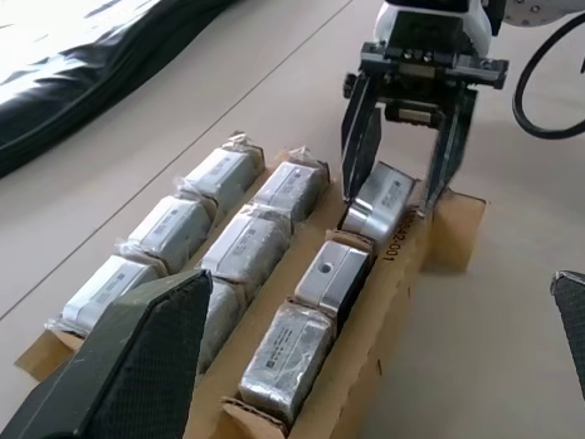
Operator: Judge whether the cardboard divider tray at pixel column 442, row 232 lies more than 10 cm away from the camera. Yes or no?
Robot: yes
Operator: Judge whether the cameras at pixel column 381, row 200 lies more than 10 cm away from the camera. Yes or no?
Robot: yes
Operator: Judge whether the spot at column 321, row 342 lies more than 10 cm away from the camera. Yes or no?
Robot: yes
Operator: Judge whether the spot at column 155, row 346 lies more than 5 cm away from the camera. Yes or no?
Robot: yes
